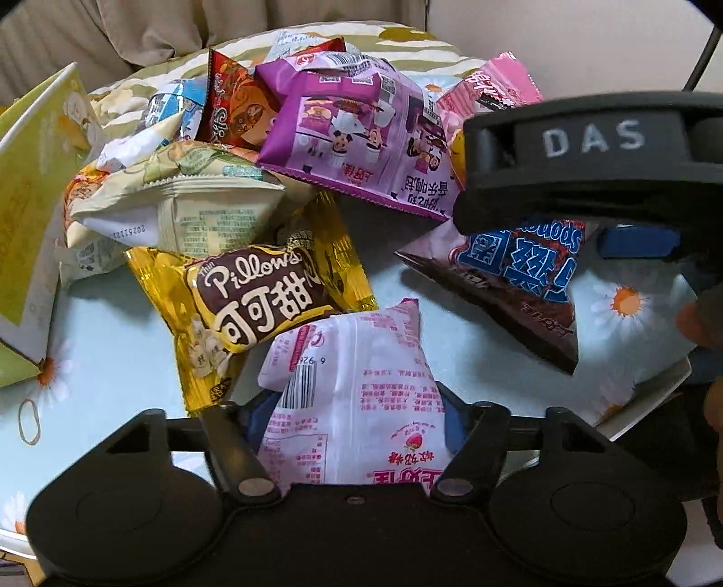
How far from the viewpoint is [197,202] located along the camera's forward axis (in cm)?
13.0

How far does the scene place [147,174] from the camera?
0.408 feet

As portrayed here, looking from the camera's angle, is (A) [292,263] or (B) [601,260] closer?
(A) [292,263]

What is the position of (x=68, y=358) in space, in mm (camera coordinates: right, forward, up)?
(-203, 170, -32)

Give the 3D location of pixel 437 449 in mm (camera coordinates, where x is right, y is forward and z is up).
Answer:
(26, 99, -43)

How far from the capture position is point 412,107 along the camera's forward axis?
147mm

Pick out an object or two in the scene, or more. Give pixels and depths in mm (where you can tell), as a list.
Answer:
- light blue daisy-print table [113,370]: 167 mm
- yellow rubber band [30,420]
- cream bag [194,208]: 131 mm
- purple bag [357,136]: 131 mm

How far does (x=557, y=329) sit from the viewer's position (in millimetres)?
142

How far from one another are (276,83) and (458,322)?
0.165 m

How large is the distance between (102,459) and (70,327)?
195mm

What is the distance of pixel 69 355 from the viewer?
172mm

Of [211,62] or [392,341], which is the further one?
[211,62]

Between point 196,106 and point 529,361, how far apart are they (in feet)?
0.956

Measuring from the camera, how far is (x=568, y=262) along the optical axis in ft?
0.415

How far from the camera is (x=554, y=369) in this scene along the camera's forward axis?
0.153 meters

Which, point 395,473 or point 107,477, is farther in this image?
point 395,473

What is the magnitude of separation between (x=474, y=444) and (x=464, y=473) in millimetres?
14

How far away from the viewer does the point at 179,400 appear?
0.159 metres
